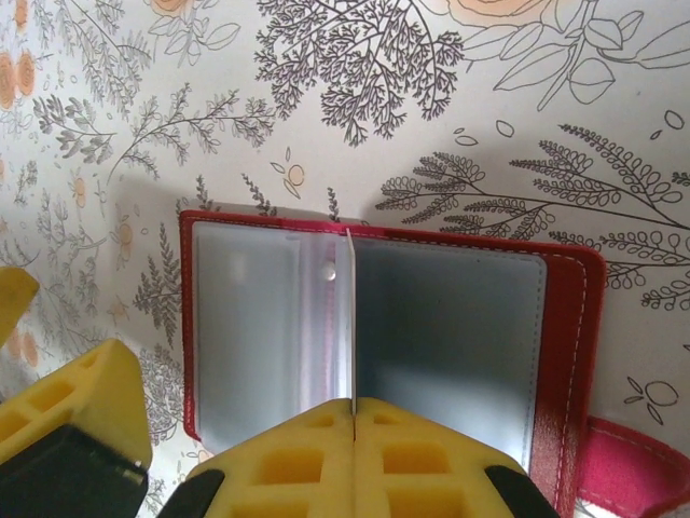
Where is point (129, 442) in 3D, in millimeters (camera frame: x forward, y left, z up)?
(123, 64, -54)

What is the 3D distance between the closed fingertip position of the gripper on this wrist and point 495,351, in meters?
0.04

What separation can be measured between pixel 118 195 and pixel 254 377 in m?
0.13

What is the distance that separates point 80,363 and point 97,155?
15.1cm

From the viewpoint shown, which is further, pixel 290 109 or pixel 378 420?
pixel 290 109

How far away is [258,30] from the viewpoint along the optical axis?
0.15 m

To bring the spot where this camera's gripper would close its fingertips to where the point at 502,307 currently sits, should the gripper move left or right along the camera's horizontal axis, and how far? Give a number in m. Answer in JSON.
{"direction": "right", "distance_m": 0.038}

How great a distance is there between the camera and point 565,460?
103mm

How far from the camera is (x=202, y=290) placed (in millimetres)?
181

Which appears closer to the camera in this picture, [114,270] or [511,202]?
[511,202]

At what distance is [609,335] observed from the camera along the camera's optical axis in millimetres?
97

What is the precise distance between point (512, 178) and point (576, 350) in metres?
0.04

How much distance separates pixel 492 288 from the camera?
10.8 cm

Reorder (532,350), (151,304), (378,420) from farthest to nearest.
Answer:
(151,304) > (532,350) > (378,420)

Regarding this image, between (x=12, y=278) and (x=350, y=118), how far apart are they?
169 millimetres

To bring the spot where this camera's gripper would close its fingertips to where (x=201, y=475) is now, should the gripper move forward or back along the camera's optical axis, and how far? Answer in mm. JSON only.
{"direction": "back", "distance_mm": 31}

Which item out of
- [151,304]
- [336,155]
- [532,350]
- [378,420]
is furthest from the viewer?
[151,304]

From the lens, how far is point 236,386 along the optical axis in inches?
6.76

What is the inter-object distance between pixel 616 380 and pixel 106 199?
24.7cm

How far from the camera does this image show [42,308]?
304 millimetres

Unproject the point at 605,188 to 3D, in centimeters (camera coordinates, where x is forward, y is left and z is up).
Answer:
(9.5, -5.9, 1.6)

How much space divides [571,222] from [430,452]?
0.06 m

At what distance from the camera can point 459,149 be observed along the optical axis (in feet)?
0.38

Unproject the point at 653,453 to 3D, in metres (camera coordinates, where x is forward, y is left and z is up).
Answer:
(0.094, -0.069, -0.044)

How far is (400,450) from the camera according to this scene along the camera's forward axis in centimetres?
7.1

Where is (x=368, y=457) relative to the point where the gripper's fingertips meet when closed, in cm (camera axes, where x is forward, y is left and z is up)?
(-2.7, -0.2, 0.4)

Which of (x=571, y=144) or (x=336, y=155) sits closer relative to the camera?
(x=571, y=144)
